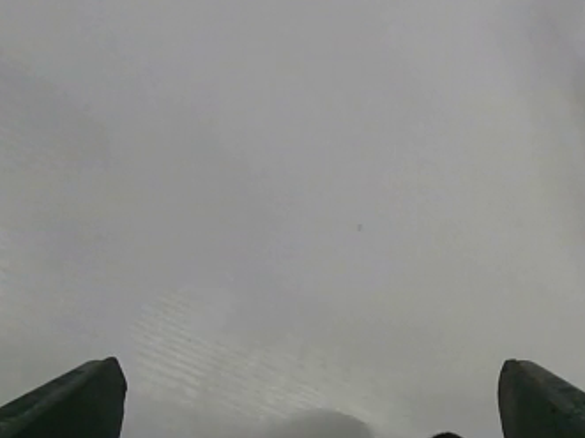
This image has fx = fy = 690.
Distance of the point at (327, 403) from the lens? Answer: 330 millimeters
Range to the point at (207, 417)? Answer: 300 millimeters
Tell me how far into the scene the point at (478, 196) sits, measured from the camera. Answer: 396 millimeters
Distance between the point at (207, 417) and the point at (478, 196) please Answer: 200 millimeters
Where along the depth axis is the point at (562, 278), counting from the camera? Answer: 423 millimeters
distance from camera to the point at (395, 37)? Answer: 381 millimeters
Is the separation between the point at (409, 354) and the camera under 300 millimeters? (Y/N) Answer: N
